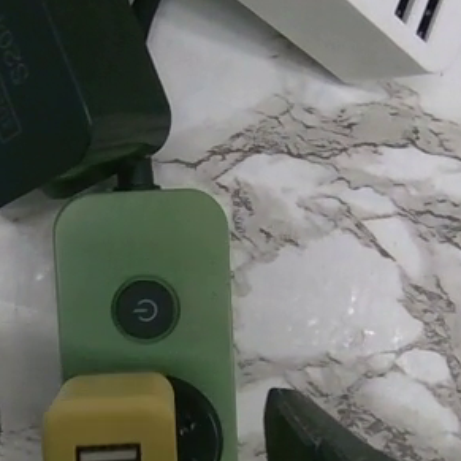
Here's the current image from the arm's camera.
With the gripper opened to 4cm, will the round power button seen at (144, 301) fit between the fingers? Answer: yes
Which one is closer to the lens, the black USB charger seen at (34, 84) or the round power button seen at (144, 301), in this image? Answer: the black USB charger
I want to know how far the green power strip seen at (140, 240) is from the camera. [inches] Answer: 6.9in
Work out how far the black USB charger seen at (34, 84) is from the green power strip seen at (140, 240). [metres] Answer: 0.047m
